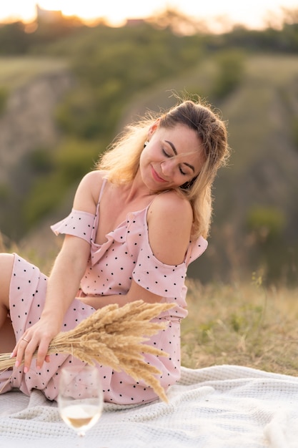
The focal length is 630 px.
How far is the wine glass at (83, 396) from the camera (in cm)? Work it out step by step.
Endpoints: (80, 366), (80, 435)
True size ≈ 18.4 cm
Size in pixels = 435 - 366 = 69 px
Distance = focal length × true size / size in pixels = 630 × 18.4 / 69 = 168.0 cm
